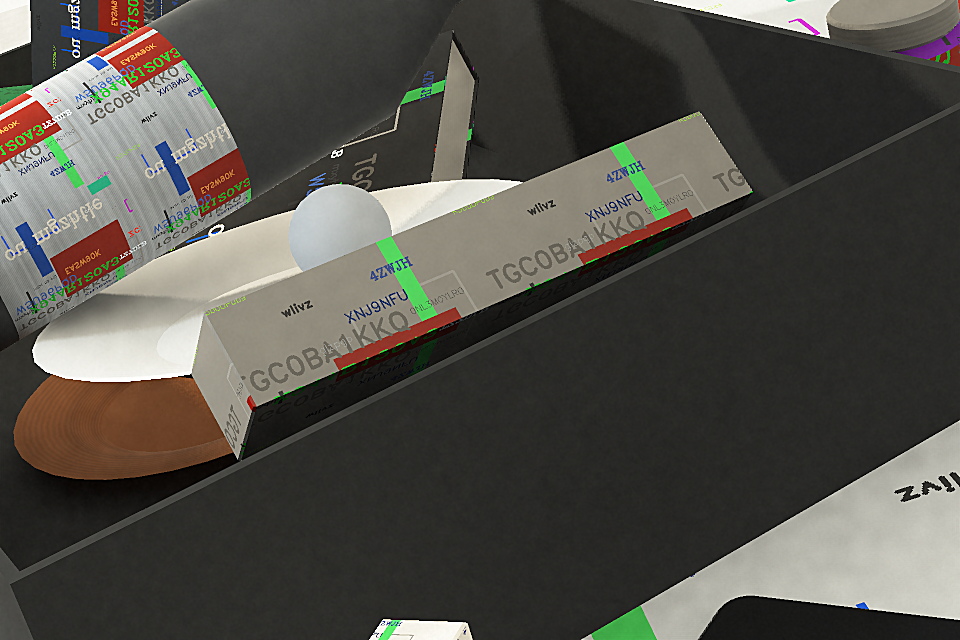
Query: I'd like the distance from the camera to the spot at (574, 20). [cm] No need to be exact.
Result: 97
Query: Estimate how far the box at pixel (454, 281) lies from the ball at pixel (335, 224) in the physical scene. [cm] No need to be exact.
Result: 14
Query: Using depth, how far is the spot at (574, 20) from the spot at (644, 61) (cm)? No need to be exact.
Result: 6
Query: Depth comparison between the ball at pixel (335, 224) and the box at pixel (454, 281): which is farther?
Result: ball
